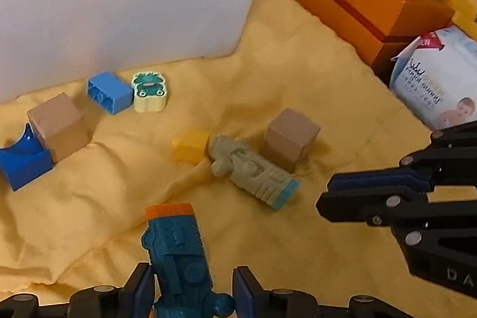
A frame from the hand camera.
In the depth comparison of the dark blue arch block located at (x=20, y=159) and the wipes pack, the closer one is the dark blue arch block.
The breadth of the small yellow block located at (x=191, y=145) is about 0.02 m.
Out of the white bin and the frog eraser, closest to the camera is the white bin.
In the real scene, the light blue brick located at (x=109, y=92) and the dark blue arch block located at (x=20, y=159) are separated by 0.08 m, point to point.
